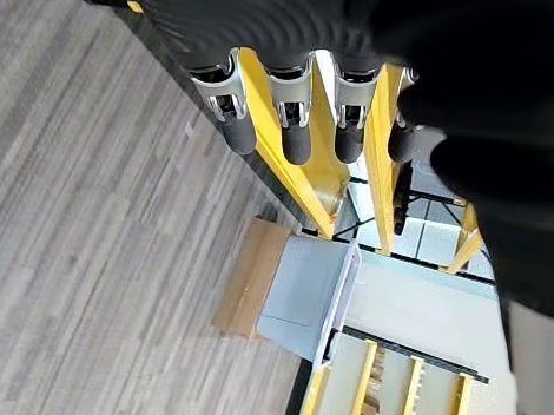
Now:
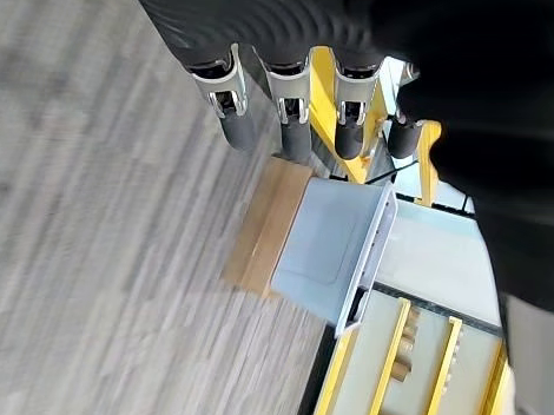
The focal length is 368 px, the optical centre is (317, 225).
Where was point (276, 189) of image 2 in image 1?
[259, 247]
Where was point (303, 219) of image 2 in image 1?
[282, 272]
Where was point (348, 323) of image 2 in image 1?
[323, 360]
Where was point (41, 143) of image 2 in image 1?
[100, 225]
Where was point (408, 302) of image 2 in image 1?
[374, 344]
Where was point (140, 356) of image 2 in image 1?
[146, 396]
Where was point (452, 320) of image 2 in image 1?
[414, 358]
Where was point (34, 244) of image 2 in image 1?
[86, 300]
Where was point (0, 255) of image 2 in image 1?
[63, 309]
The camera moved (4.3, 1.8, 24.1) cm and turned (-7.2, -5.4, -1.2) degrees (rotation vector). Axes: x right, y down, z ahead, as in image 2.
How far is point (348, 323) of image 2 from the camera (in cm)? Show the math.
Same point in image 1: (323, 360)
Lens distortion: small
With the camera's turn undone = (323, 360) rotated by (7.2, 5.4, 1.2) degrees = (355, 311)
Shift in y = 311 - 323 = -12 px
Pixels from centre = 311 - 225 = 86 px
Depth = (focal length · move down - pixels from centre · move ahead) / shift = (368 · 1.8 - 86 · 24.1) / (-12) = (662.4 - 2072.6) / (-12) = -1410.2 / (-12) = 117.5 cm
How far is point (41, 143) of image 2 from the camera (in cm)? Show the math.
Same point in image 1: (100, 225)
Lens distortion: small
With the camera's turn undone = (100, 225) rotated by (7.2, 5.4, 1.2) degrees = (143, 176)
Shift in x = 143 - 41 = 102 px
Pixels from centre = 143 - 317 = -174 px
Depth = (focal length · move right - pixels from centre · move ahead) / shift = (368 · 4.3 - (-174) · 24.1) / 102 = (1582.4 - (-4193.4)) / 102 = 5775.8 / 102 = 56.6 cm
